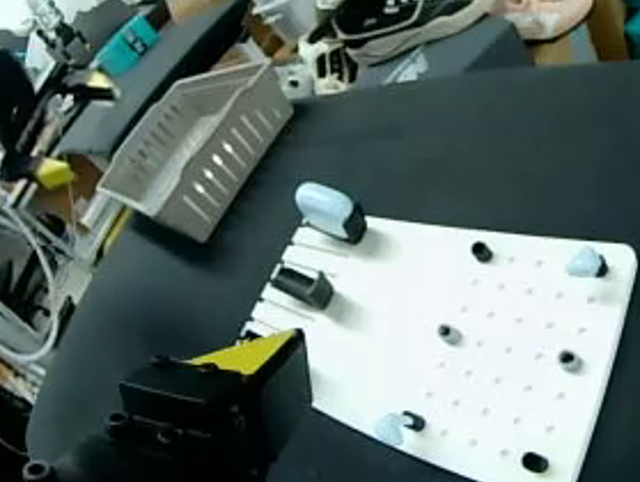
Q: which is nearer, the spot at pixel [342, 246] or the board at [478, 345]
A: board at [478, 345]
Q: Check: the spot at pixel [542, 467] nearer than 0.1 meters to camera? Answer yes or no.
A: No
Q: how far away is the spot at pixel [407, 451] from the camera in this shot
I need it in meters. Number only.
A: 0.274
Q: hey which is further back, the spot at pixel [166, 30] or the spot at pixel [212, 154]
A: spot at pixel [166, 30]
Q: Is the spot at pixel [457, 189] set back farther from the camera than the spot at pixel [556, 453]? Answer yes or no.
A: Yes
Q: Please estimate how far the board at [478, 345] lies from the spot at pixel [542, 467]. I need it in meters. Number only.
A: 0.089
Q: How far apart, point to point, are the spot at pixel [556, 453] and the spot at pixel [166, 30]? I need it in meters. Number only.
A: 2.285
